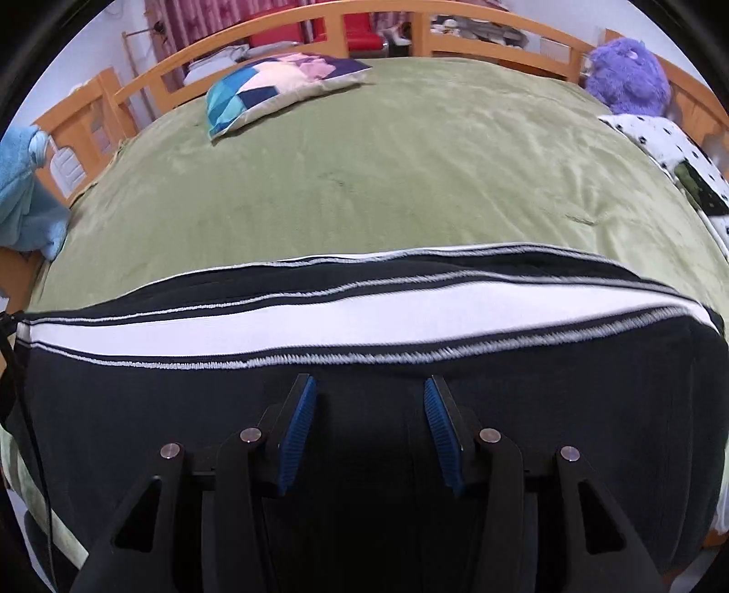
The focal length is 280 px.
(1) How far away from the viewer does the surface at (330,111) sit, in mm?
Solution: 402 mm.
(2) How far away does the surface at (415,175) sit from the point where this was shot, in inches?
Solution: 10.7 in.
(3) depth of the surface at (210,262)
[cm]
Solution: 23.0 cm.
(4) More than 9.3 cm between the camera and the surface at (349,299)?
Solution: Yes.
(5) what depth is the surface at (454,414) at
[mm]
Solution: 91 mm.
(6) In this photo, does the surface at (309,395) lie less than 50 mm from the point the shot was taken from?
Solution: No.
